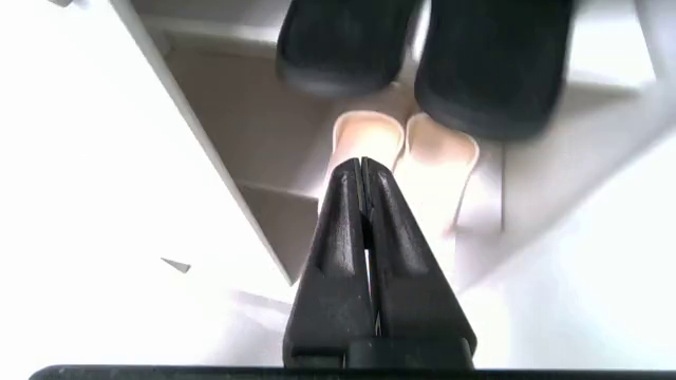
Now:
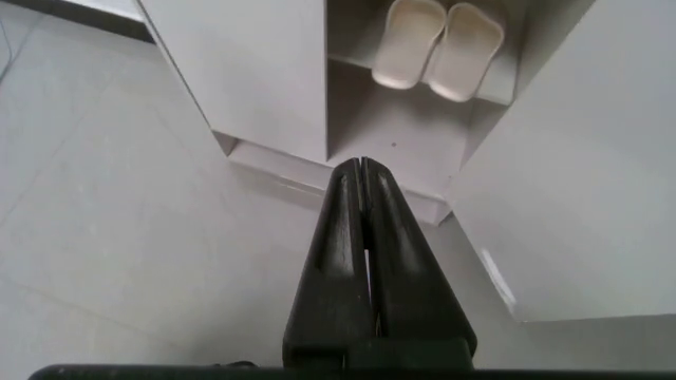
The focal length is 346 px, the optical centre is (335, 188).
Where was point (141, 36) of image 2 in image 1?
hidden
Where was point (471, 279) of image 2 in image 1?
out of view
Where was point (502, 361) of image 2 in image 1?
out of view
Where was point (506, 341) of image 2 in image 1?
out of view
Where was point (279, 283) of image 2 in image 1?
out of view
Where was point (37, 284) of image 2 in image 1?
out of view
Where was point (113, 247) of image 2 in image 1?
out of view
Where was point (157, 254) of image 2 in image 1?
out of view
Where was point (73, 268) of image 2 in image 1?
out of view
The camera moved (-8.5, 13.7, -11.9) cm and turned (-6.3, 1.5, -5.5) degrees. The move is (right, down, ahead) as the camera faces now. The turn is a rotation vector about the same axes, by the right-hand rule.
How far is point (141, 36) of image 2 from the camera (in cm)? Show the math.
Same point in image 1: hidden, so can't triangulate
Depth ~ 99.5 cm
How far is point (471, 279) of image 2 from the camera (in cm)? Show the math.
Same point in image 1: out of view, so can't triangulate
Depth ~ 76.2 cm
